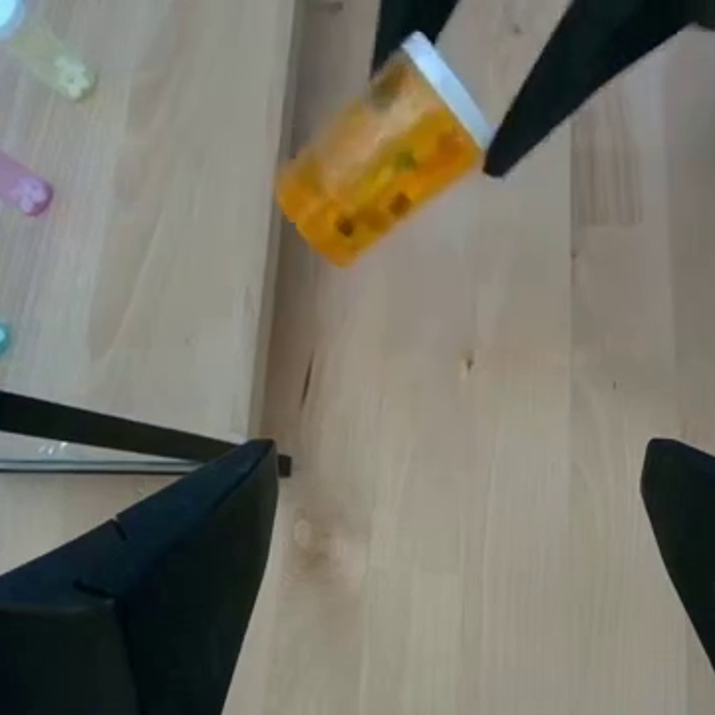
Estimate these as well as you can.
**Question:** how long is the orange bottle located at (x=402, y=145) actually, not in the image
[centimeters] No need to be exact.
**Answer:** 7 centimeters

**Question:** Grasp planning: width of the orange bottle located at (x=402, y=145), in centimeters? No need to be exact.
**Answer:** 4 centimeters

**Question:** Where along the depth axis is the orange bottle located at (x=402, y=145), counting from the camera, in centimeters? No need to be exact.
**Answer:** 19 centimeters

